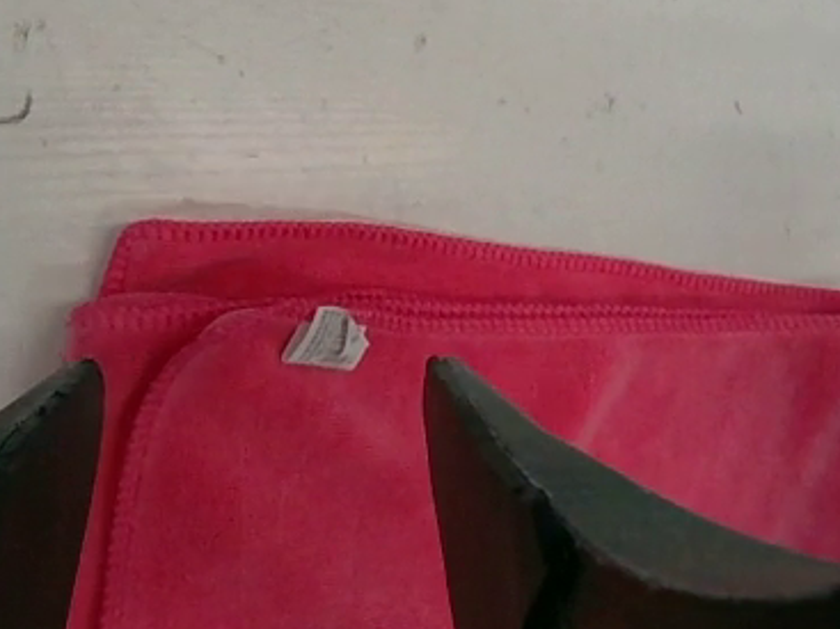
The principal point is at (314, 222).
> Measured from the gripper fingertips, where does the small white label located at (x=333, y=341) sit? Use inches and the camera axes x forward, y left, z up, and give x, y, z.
[4.0, -0.5, -0.3]
